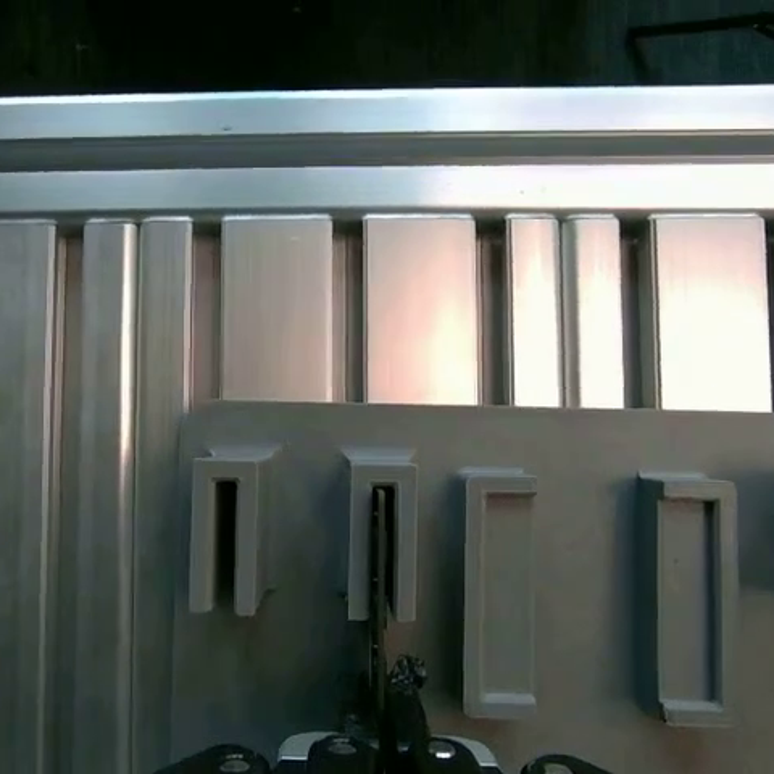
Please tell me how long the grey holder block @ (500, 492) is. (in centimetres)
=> 6.0 cm
